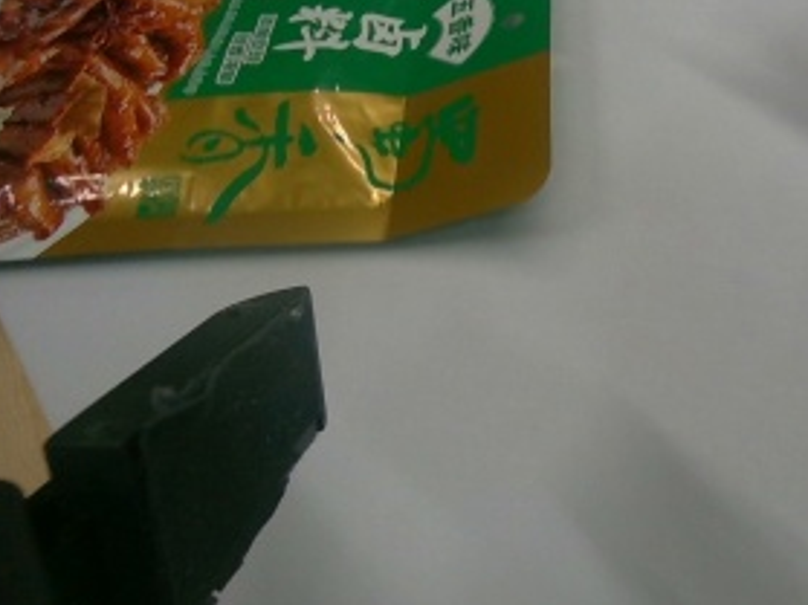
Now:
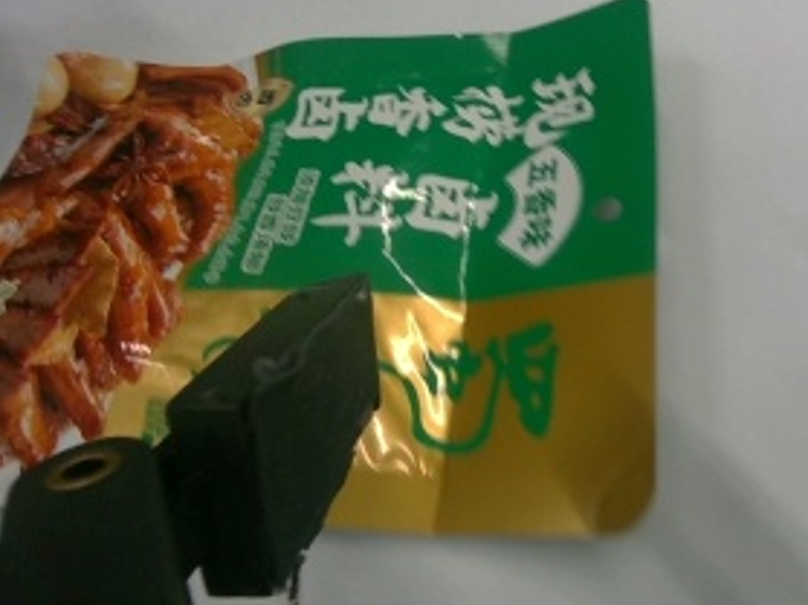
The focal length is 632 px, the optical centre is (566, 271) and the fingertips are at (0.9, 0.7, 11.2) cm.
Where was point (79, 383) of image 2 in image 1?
[80, 171]
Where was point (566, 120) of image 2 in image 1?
out of view
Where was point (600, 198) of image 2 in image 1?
[508, 15]
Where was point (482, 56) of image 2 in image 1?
out of view
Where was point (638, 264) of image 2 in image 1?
[538, 47]
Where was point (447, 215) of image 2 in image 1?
[386, 41]
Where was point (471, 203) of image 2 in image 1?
[406, 34]
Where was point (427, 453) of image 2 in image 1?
[377, 192]
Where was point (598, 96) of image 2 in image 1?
out of view
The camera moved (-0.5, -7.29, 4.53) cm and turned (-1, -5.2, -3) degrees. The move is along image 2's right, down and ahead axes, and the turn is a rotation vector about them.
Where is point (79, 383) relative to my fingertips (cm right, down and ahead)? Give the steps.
In image 1: (80, 171)
Lens distortion: small
Without the rotation = (80, 171) rotated by (1, 5.2, 3) degrees = (170, 144)
Disparity in y = 144 − 383 = -239 px
Pixels from centre = 144 − 271 = -127 px
Depth = (focal length × move down − pixels from centre × move ahead) ÷ disparity = (632 × (-7.29) − (-127) × 4.53) ÷ (-239) = (-4607.28 − (-575.31)) ÷ (-239) = -4031.97 ÷ (-239) = 16.9 cm
Right of the camera ≈ -13.2 cm
Down from the camera ≈ 3.0 cm
Offset = (right, down, depth) − fingertips = (-13.2, 3.0, 16.9) − (0.9, 0.7, 11.2) = (-14.1, 2.3, 5.7) cm
Is that point where the fingertips would close? no
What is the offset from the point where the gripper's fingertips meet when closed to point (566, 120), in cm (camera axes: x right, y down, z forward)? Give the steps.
In image 1: out of view, so can't triangulate
Depth by eye ≈ 19.0 cm
Right of the camera = (x − centre x) × depth ÷ focal length = (566 − 566) × 19.0 ÷ 632 = 0.0 cm
Down from the camera = (y − centre y) × depth ÷ focal length = (120 − 271) × 19.0 ÷ 632 = -4.5 cm
Offset = (right, down, depth) − fingertips = (0.0, -4.5, 19.0) − (0.9, 0.7, 11.2) = (-0.9, -5.2, 7.8) cm
Is that point where the fingertips would close? no
